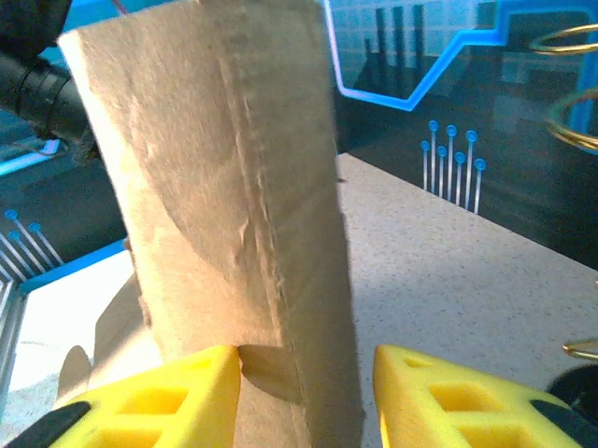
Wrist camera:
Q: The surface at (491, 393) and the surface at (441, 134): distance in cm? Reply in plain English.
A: From the surface at (491, 393) to the surface at (441, 134) it is 56.4 cm.
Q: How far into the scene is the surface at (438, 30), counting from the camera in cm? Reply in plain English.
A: Measured from the camera, the surface at (438, 30) is 49.2 cm away.
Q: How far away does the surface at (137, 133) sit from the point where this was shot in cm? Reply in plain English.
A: Looking through the camera, the surface at (137, 133) is about 7.7 cm away.
